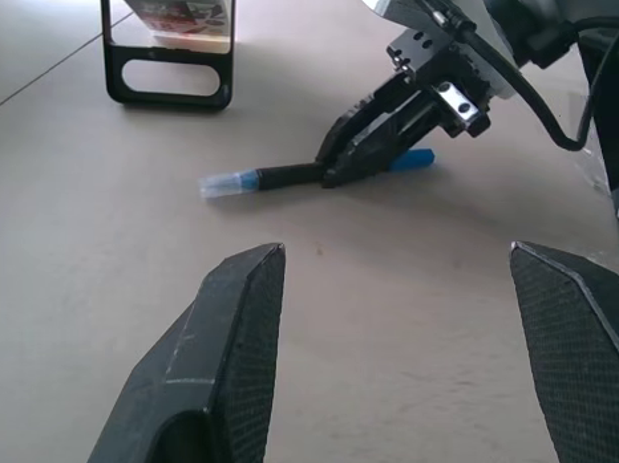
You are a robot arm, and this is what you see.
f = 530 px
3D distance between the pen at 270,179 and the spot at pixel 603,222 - 18.7 centimetres
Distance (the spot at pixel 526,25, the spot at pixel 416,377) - 18.9 centimetres
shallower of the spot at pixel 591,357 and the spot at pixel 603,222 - The spot at pixel 591,357
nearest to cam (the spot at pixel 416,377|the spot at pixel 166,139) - The spot at pixel 416,377
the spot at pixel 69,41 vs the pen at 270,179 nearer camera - The pen at 270,179
